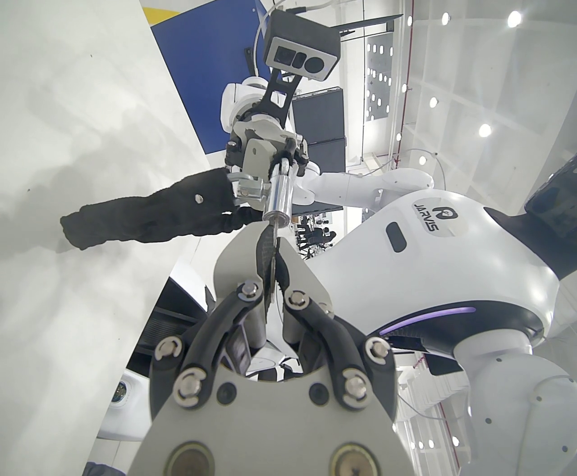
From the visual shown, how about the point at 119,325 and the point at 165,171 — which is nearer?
the point at 119,325

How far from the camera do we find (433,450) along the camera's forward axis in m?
3.890

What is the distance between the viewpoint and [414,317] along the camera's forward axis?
312mm

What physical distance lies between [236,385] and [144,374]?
730 mm

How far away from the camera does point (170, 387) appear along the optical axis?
0.063m

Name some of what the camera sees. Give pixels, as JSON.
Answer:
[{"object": "key", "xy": [275, 244]}, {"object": "silver lock cylinder", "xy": [278, 194]}]

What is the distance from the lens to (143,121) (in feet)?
1.275

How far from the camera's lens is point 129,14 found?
367mm

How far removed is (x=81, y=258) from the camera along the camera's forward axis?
0.253m

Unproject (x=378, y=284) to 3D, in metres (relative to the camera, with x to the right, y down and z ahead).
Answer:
(0.168, 0.070, 0.349)

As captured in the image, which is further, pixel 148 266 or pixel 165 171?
pixel 165 171

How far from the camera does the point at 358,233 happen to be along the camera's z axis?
450 millimetres

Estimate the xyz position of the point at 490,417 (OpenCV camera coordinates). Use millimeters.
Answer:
(250, 205, 220)

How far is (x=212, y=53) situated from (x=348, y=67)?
6004 millimetres

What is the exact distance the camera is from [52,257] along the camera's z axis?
221 mm

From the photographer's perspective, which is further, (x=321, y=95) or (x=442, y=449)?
(x=442, y=449)

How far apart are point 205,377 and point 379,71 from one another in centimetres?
707.5

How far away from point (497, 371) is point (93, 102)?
0.648 meters
